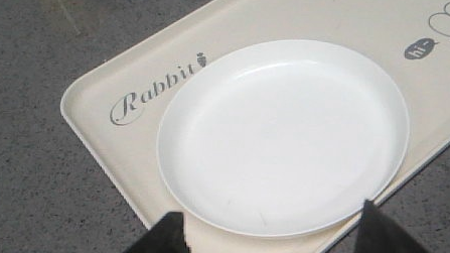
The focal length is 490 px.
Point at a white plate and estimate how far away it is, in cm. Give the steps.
Location: (287, 133)
Edges: (158, 139), (408, 139)
Apparent span = 408 − 158 = 250 px
Real span ≈ 18.2 cm
Depth = focal length × real span ÷ apparent span = 490 × 18.2 ÷ 250 = 35.7 cm
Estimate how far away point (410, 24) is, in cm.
44.0
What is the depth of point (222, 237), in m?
0.329
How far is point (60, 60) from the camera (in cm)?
47.6
